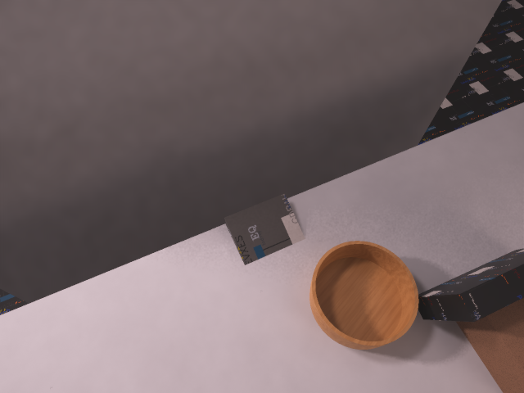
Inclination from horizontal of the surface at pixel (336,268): 0 deg
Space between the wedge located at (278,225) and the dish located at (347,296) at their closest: 4.5 cm
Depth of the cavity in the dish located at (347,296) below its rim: 4.1 cm
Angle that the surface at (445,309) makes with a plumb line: 0 deg
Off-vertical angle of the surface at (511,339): 90 deg
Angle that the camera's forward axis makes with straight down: 31 deg
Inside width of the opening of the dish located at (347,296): 12.0 cm
